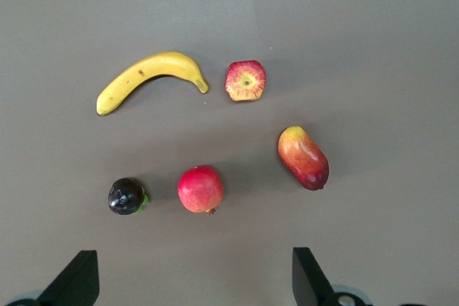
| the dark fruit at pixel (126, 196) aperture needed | 62 millimeters |
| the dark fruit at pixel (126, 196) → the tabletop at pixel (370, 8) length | 515 millimeters |
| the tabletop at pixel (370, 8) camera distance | 544 millimeters |
